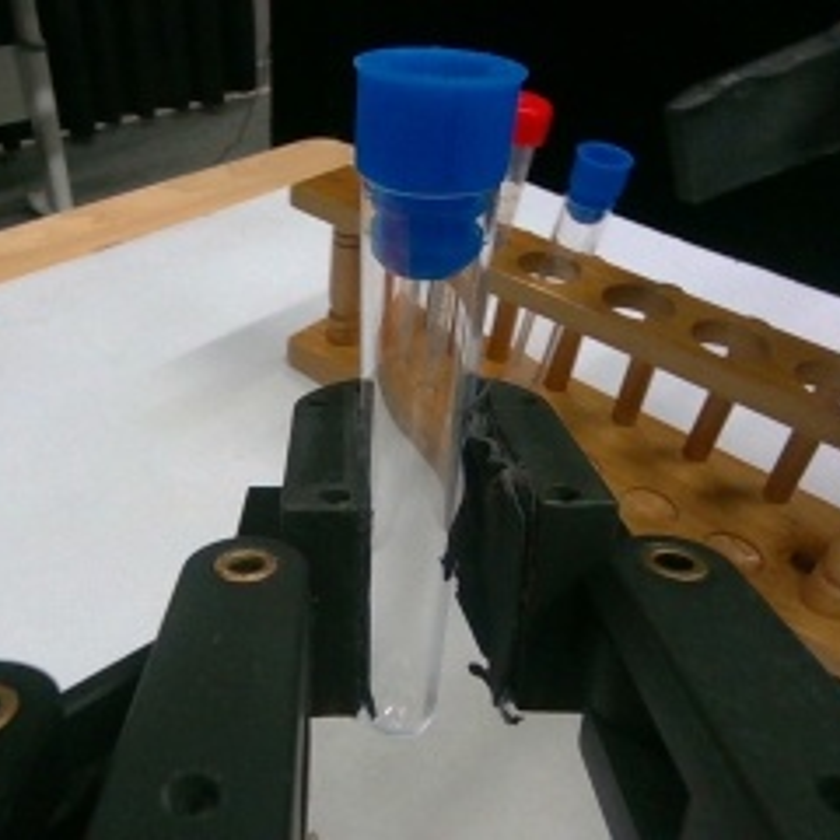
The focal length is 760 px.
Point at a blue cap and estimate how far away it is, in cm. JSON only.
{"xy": [603, 162], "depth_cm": 22.3}
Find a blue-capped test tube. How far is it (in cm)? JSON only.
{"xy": [439, 92], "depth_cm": 5.9}
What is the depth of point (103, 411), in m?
0.314
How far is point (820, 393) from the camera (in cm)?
21.6
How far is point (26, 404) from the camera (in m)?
0.315
